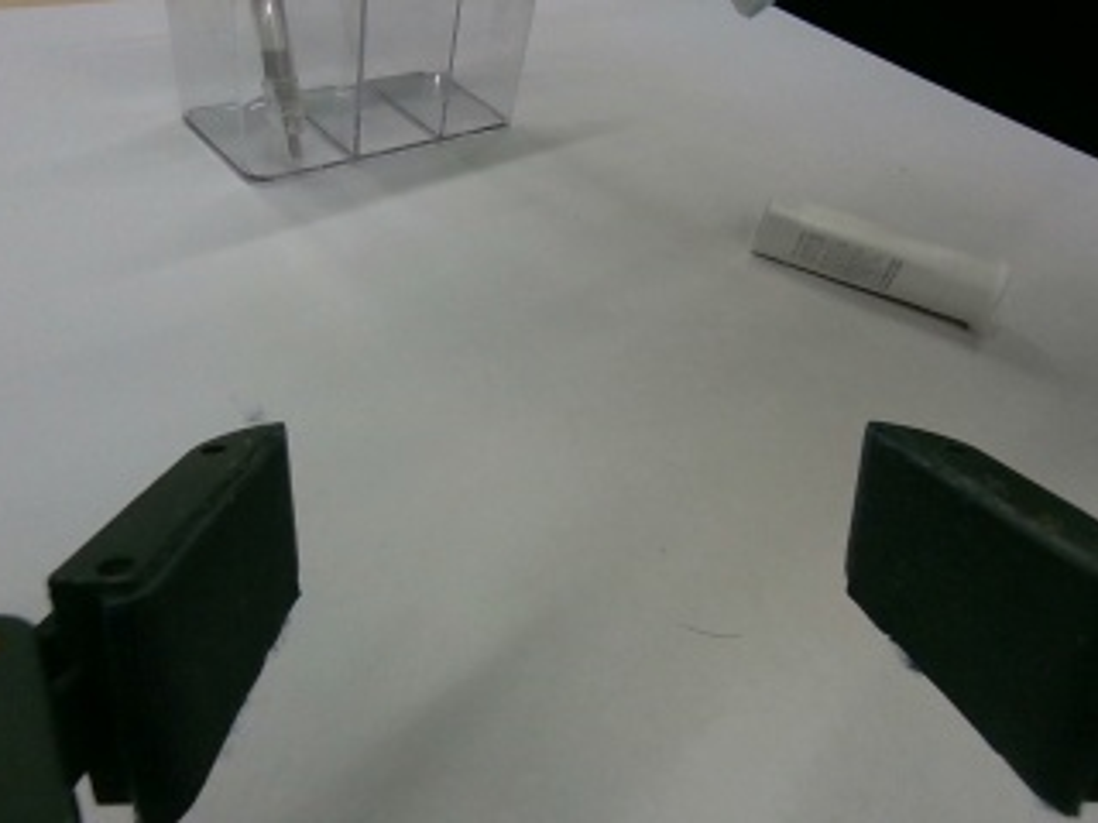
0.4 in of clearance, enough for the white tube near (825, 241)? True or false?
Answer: false
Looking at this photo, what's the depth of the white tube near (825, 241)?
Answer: It's roughly 280 mm from the lens.
